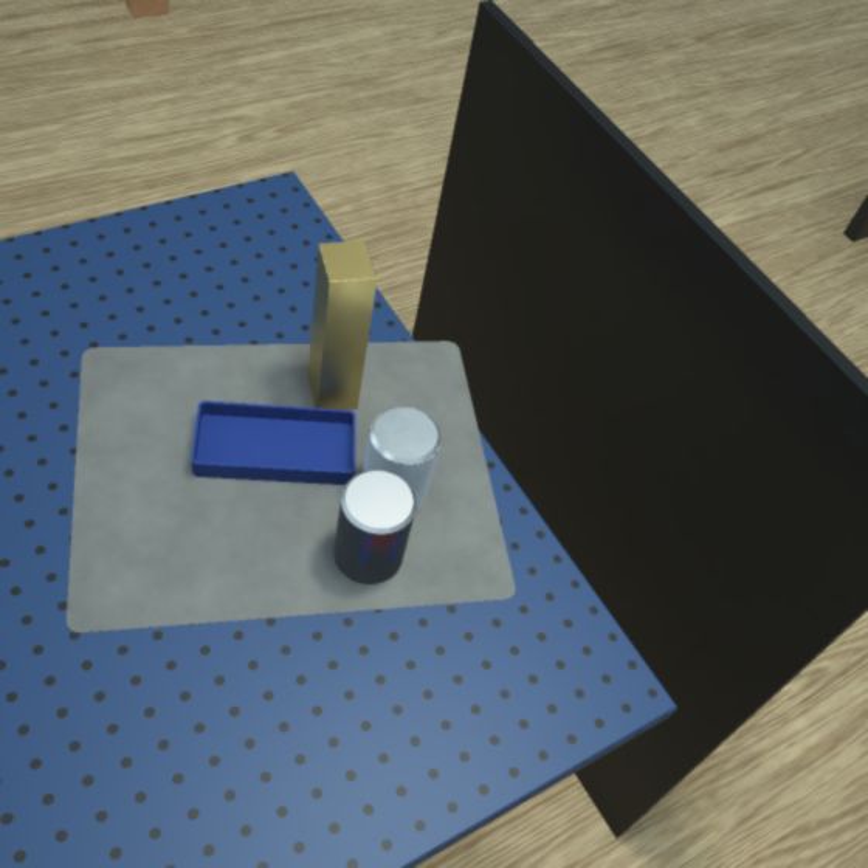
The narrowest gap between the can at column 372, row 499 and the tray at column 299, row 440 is 0.054 metres.
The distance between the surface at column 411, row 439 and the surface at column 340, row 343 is 0.138 metres.
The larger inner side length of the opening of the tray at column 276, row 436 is 0.170 metres.
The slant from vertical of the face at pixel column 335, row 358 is 0°.
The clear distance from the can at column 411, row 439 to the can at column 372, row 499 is 0.014 metres.
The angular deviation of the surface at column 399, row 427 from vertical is 90°.
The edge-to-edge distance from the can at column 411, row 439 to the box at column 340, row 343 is 0.084 metres.
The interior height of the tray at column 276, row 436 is 0.022 metres.
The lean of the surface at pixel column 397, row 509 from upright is 90°.
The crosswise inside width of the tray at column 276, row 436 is 0.081 metres.
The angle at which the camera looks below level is 52°.
